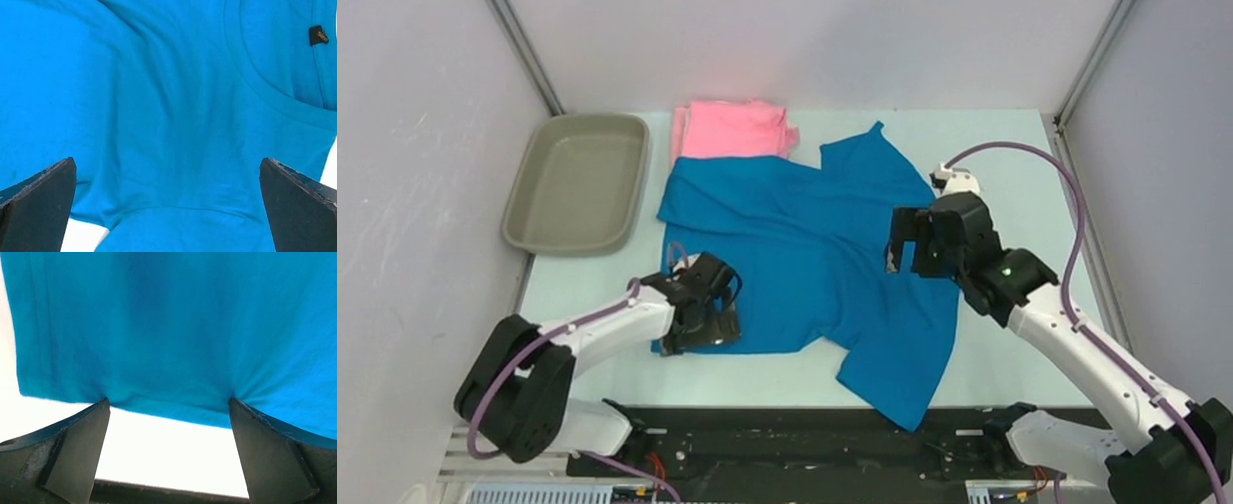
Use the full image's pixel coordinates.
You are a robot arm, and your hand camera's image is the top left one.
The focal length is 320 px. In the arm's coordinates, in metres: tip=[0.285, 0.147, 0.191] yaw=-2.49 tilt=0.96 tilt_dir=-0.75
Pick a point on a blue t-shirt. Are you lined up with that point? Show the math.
Blue t-shirt: pixel (110, 78)
Spot straight below the gripper: (208, 154)
Offset right in the image ≈ -0.103 m
Offset up in the image ≈ 0.080 m
Image right, in the arm's axes = (cos(yaw), sin(yaw)) = (cos(-2.49), sin(-2.49)) = (-0.795, -0.606)
Image up, in the arm's axes = (-sin(yaw), cos(yaw)) = (0.606, -0.795)
Move = offset right × image right + offset up × image up = -0.103 × (-0.795, -0.606) + 0.080 × (0.606, -0.795) = (0.130, -0.001) m
Target = tip + move = (0.285, 0.147) + (0.130, -0.001) = (0.415, 0.146) m
Length of the move = √(0.130² + (-0.001)²) = 0.130 m
Lined up (within 0.02 m)? 0.130 ≥ 0.02, so no
